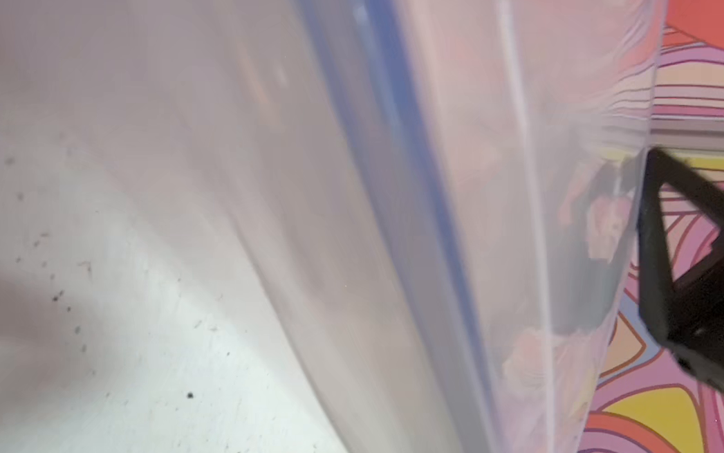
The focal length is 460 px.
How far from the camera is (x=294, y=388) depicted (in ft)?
0.56

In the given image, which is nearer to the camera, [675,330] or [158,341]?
[158,341]

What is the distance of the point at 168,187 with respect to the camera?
0.12 meters

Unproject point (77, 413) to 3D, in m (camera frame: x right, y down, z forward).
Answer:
(-0.068, 0.042, 0.102)

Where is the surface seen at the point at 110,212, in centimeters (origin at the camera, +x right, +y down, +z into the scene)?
(-5.8, -0.3, 10.3)

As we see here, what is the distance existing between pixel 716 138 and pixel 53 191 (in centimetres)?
73.6

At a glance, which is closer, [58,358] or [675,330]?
[58,358]

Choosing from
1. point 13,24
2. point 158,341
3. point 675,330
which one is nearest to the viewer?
point 13,24

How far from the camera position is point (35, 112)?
88 mm

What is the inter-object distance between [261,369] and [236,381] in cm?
1.1

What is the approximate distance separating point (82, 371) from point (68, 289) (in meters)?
0.02

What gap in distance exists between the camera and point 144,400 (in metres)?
0.12

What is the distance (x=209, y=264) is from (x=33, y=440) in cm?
5.7

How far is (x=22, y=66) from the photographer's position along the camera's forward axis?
8.6 centimetres

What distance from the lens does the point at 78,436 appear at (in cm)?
10.3

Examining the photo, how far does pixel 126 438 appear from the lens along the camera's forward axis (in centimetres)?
11.4

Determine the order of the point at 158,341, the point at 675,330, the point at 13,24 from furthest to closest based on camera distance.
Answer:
1. the point at 675,330
2. the point at 158,341
3. the point at 13,24

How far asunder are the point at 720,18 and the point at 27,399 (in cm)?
57.7

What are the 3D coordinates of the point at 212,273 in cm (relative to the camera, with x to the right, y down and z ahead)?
(-4.4, 1.3, 13.1)

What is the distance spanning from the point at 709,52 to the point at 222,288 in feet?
1.86

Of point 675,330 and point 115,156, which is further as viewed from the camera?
point 675,330

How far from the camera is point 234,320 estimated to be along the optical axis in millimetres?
140

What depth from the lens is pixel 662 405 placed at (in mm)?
584
